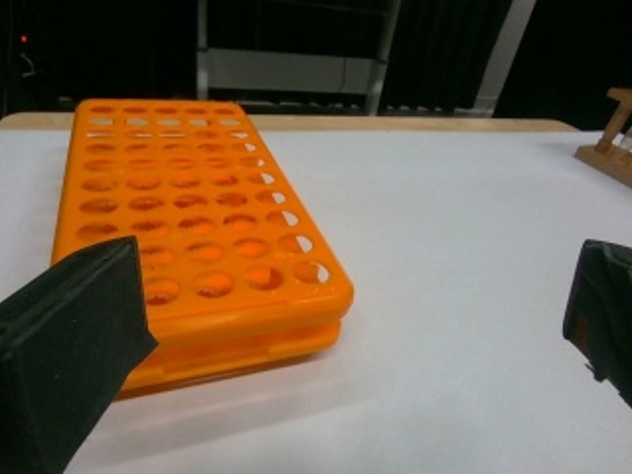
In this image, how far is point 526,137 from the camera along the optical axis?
0.566 metres

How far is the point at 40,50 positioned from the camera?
1.669 meters

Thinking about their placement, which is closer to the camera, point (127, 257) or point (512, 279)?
point (127, 257)

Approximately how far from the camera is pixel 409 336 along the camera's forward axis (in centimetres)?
24.1

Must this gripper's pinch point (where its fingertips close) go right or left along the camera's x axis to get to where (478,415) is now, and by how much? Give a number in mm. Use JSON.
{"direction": "right", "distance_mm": 69}

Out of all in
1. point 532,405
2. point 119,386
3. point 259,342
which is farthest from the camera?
point 532,405

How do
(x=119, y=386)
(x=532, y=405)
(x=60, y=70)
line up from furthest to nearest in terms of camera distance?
(x=60, y=70) > (x=532, y=405) > (x=119, y=386)

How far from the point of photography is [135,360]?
81 millimetres

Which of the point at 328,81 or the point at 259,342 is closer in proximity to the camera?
the point at 259,342

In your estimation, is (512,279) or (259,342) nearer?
(259,342)

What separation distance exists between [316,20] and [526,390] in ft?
6.553

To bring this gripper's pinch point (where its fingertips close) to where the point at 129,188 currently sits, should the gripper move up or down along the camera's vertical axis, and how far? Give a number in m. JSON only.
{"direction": "up", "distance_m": 0.034}

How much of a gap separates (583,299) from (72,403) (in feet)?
0.298

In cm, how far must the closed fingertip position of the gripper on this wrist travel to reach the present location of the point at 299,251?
10.2

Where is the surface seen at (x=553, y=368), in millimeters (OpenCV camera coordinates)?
(133, 73, 238)

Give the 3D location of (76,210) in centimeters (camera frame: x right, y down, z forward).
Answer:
(-11.8, -1.3, 21.0)

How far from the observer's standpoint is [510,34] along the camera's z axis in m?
2.508

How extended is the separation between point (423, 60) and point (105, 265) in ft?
8.492

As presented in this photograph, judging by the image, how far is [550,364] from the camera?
240 millimetres

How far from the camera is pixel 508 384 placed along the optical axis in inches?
8.83

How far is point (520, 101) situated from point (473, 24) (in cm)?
113.2

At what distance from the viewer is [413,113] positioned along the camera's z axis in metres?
2.562

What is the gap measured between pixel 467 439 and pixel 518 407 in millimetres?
38

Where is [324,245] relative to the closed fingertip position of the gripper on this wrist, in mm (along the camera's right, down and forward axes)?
(-5, -3, 105)

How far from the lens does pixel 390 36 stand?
175.1 centimetres

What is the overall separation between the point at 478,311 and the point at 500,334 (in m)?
0.020

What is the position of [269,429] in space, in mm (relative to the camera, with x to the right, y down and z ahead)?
(-20, 83, 184)
